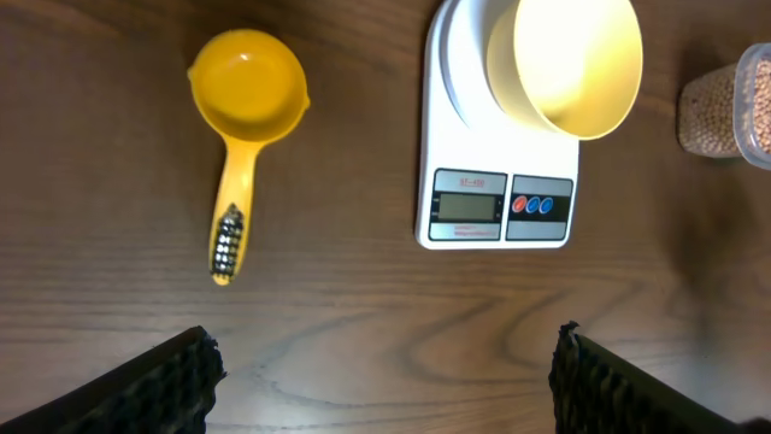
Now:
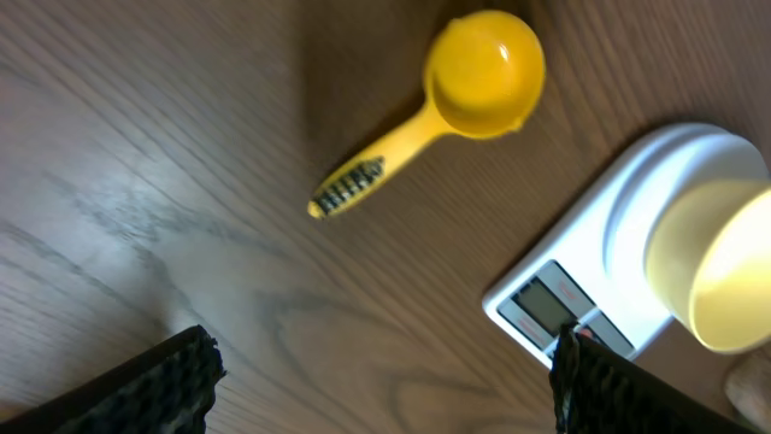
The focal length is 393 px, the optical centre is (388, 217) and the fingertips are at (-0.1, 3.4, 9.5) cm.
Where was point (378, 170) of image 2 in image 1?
[238, 214]
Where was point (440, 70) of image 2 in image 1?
[224, 109]
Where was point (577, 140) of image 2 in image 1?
[382, 69]
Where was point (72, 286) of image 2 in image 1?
out of view
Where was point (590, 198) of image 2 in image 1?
[427, 98]
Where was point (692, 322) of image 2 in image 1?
[561, 130]
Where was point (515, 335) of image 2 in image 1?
[465, 246]
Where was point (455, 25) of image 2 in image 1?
[194, 74]
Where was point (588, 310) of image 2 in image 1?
[505, 182]
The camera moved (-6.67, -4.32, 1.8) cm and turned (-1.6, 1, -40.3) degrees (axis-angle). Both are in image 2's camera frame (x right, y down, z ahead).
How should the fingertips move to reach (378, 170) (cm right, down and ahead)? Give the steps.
In image 1: (238, 214)
Lens distortion: small
Corrected for the turn = (238, 214) rotated by (1.6, -1, 40.3) degrees = (272, 104)
Parallax in x = 272 - 378 = -106 px
Pixels from centre = 272 - 388 = -116 px
Depth = (focal length × move right - pixels from centre × move ahead) / parallax = (393 × (-6.67) - (-116) × 1.8) / (-106) = (-2621.31 - (-208.8)) / (-106) = -2412.51 / (-106) = 22.8 cm
Right of the camera = (x - centre x) × depth / focal length = (378 - 388) × 22.8 / 393 = -0.6 cm
Down from the camera = (y - centre y) × depth / focal length = (170 - 217) × 22.8 / 393 = -2.7 cm
Offset = (right, down, depth) - fingertips = (-0.6, -2.7, 22.8) - (-0.1, 3.4, 9.5) = (-0.5, -6.1, 13.3) cm
Between the fingers? no
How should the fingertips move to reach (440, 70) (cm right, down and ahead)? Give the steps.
In image 1: (224, 109)
Lens distortion: small
Corrected for the turn = (224, 109) rotated by (1.6, -1, 40.3) degrees = (329, 13)
Parallax in x = 329 - 440 = -111 px
Pixels from centre = 329 - 388 = -59 px
Depth = (focal length × move right - pixels from centre × move ahead) / parallax = (393 × (-6.67) - (-59) × 1.8) / (-111) = (-2621.31 - (-106.2)) / (-111) = -2515.11 / (-111) = 22.7 cm
Right of the camera = (x - centre x) × depth / focal length = (440 - 388) × 22.7 / 393 = 3.0 cm
Down from the camera = (y - centre y) × depth / focal length = (70 - 217) × 22.7 / 393 = -8.5 cm
Offset = (right, down, depth) - fingertips = (3.0, -8.5, 22.7) - (-0.1, 3.4, 9.5) = (3.1, -11.9, 13.2) cm
Between the fingers? no
